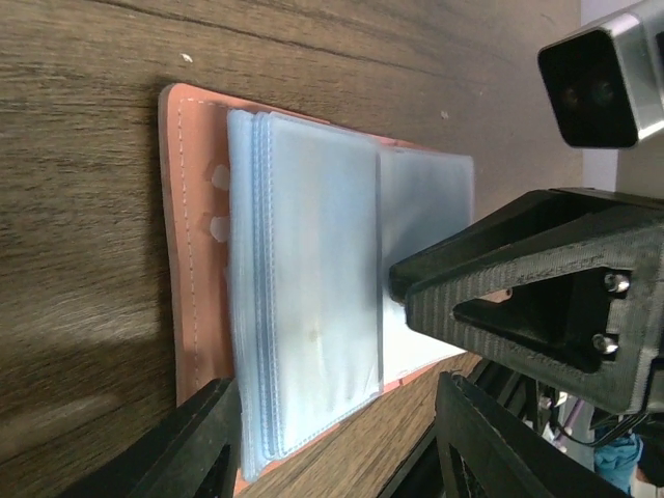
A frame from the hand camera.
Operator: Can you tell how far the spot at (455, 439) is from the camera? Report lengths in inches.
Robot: Somewhere near 3.2 inches.
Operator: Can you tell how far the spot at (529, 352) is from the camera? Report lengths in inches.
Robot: Somewhere near 5.3 inches.
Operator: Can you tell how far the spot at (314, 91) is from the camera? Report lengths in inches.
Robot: Somewhere near 5.4 inches.
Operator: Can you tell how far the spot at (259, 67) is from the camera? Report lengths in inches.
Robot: Somewhere near 4.6 inches.
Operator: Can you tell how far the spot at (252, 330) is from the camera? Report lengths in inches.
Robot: Somewhere near 4.2 inches.
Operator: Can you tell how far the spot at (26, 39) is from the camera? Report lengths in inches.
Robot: Somewhere near 2.9 inches.
